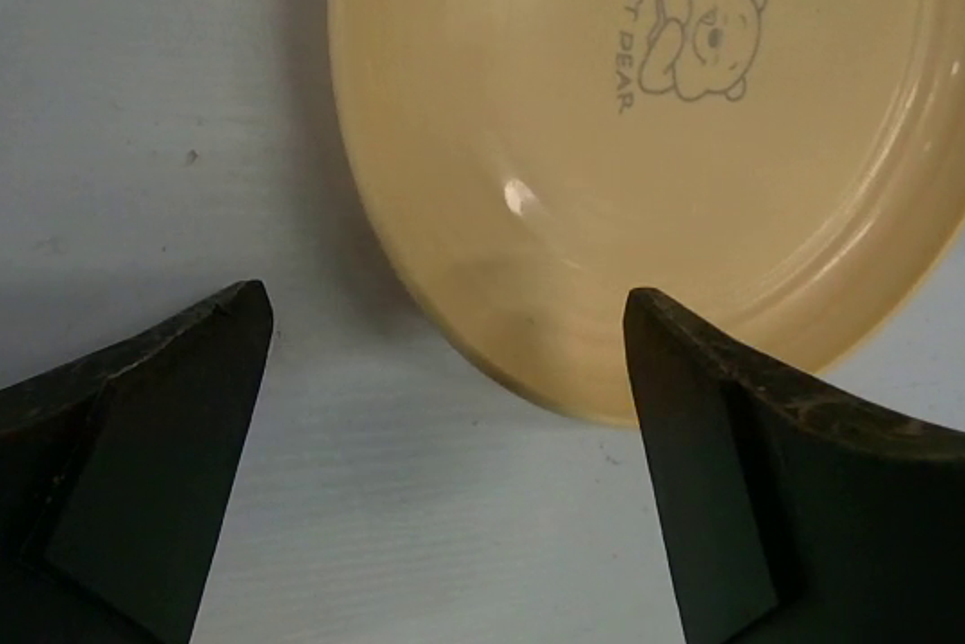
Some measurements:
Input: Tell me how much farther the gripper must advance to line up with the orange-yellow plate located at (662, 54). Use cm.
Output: 6.1
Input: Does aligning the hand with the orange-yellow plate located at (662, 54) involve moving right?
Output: yep
